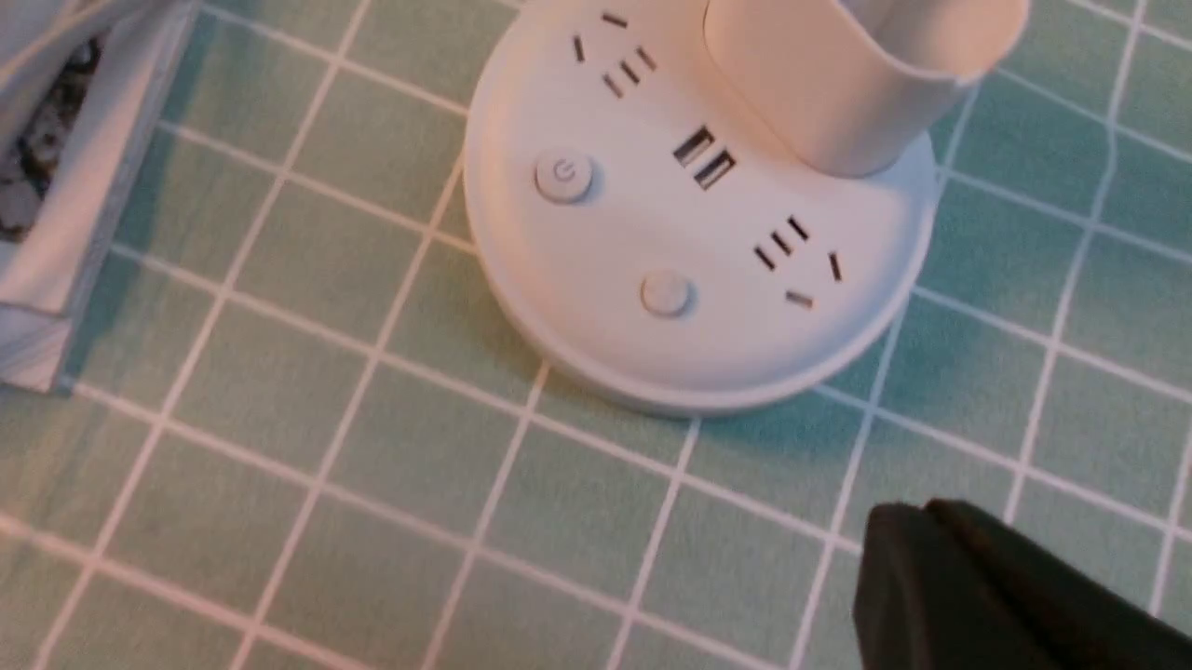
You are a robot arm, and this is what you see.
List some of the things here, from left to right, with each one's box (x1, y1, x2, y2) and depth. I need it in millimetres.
1. white tray: [0, 0, 198, 391]; 238 mm
2. white round electronic device: [465, 0, 936, 415]; 229 mm

